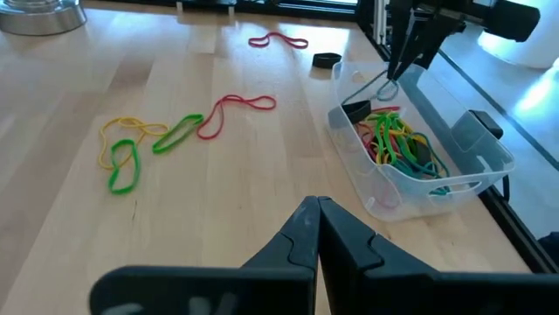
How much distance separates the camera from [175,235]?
260 millimetres

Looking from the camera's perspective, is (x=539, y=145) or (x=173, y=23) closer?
(x=173, y=23)

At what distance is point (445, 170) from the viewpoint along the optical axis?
344 mm

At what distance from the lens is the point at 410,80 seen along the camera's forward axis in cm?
48.3

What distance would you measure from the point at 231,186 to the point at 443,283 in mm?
281

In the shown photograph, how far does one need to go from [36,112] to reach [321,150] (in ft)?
1.156

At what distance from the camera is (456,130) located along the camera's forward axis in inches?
15.36

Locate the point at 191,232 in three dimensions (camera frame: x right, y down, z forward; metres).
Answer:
(-0.084, 0.067, 0.264)

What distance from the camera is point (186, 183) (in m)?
0.299

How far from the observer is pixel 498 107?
2.083 meters

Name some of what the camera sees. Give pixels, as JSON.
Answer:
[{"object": "red band", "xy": [231, 97]}]

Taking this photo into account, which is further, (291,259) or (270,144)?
(270,144)

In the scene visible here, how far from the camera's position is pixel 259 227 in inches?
10.90

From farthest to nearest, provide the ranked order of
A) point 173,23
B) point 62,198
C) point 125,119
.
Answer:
point 173,23
point 125,119
point 62,198

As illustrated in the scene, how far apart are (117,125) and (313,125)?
249 millimetres

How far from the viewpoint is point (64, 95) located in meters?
0.365

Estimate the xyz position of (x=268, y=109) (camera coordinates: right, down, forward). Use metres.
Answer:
(-0.019, -0.073, 0.404)

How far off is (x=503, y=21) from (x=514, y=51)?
10.817 ft
